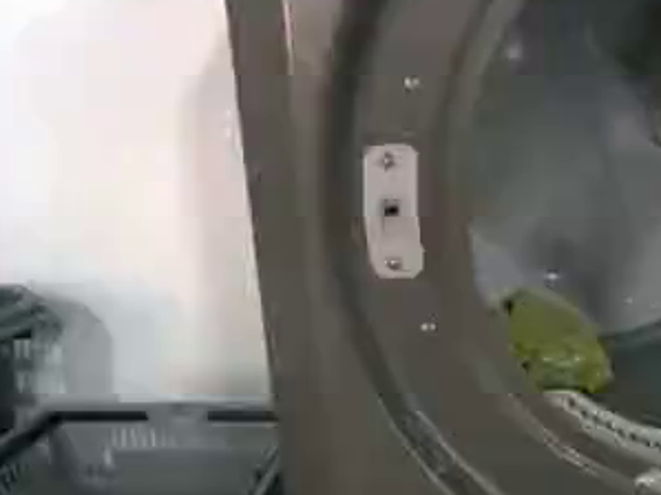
Depth of point (244, 341) from the viewer? Reply in plain English.
Answer: Its depth is about 48 mm.
depth from camera for point (297, 248)
Reply in plain English.
Answer: Roughly 18 mm from the viewpoint.
What's the range from the camera to point (173, 471)? Reply in plain English.
Answer: 42 mm or so.
Let me check the distance from point (297, 248) to point (244, 341). Reply in plain English.
Answer: About 31 mm apart.
Straight-line distance, point (173, 471) to point (246, 440)? Reply in plain English.
Answer: 5 mm
Please tell me the depth of point (153, 445) as seen from the camera. Reply in plain English.
Answer: The camera is 42 mm from point (153, 445).
Depth estimate for point (246, 440), please. Reply in plain English.
Answer: The camera is 41 mm from point (246, 440).
